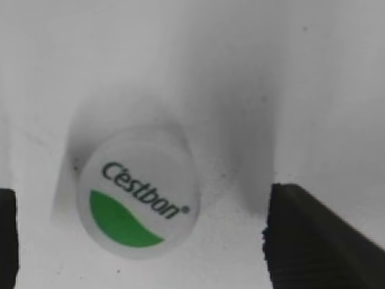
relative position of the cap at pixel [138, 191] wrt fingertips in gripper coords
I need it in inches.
0.0 inches to the left, then 0.5 inches up, then 0.2 inches back

